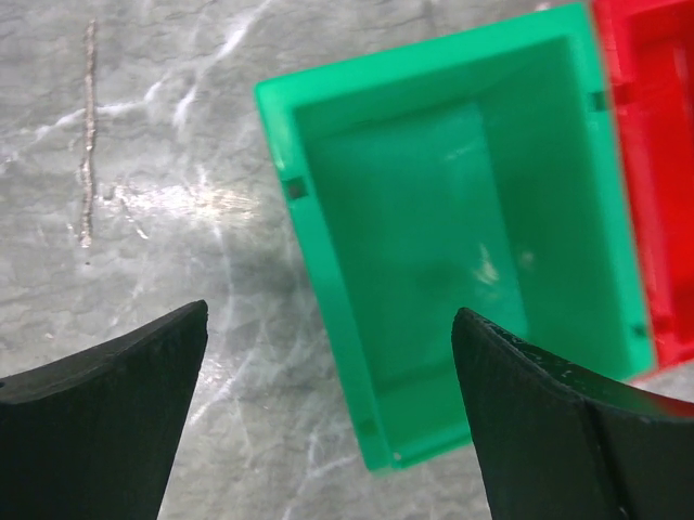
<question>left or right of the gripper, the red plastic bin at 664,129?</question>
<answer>Right</answer>
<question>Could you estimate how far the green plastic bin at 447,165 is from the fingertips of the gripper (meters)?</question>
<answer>0.118 m</answer>
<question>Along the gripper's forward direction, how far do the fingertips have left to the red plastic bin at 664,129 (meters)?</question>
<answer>0.130 m</answer>
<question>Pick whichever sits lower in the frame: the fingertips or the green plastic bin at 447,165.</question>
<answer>The fingertips</answer>
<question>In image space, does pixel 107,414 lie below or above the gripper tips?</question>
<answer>Below</answer>
